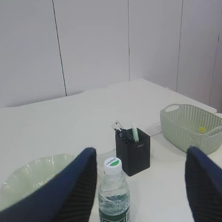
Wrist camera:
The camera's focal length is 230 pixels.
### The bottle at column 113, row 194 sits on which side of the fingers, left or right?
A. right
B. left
B

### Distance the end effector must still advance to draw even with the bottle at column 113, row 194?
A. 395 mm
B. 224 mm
B

